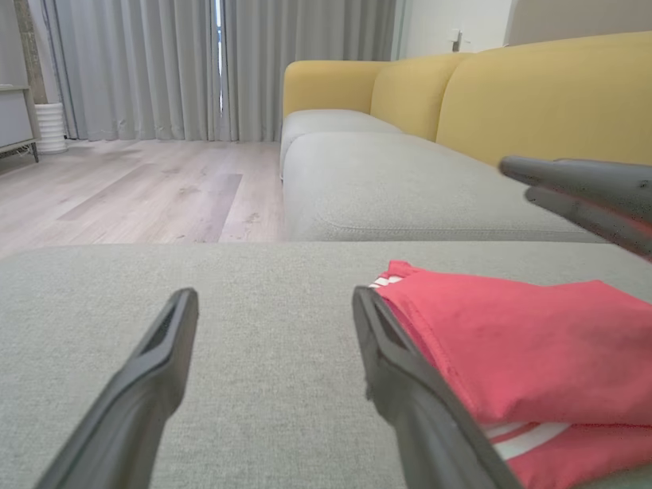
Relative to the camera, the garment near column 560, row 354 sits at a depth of 23.5 cm.
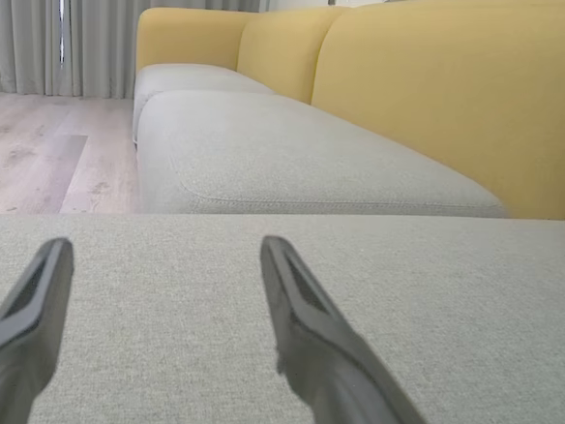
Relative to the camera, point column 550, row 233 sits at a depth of 59.2 cm.
